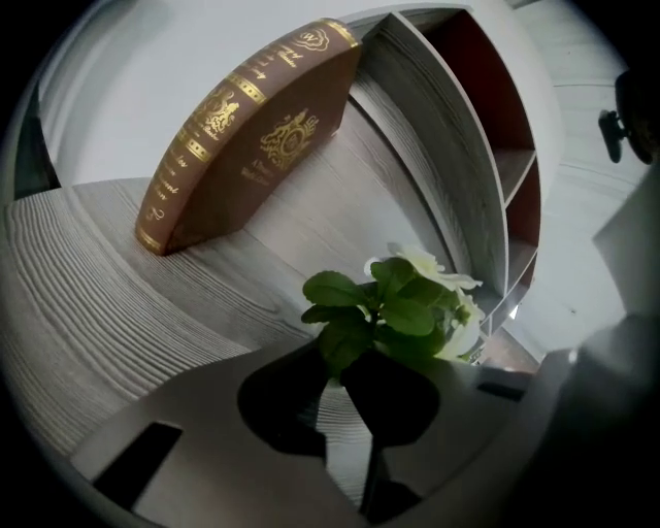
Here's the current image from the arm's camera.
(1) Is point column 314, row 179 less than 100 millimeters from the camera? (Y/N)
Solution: N
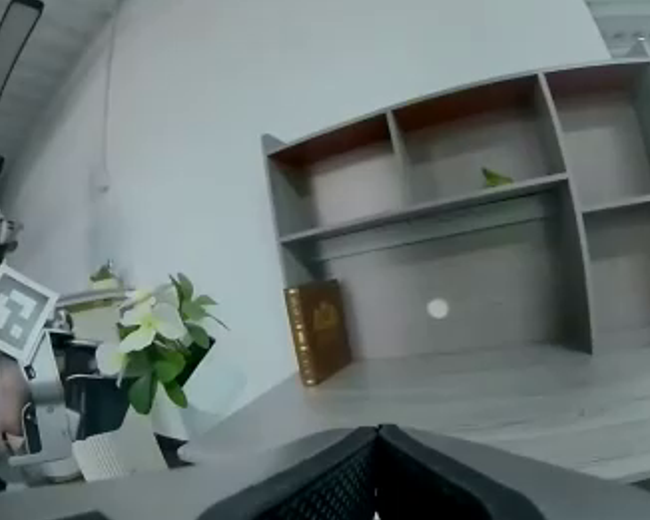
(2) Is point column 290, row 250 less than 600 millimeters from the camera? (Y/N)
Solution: N
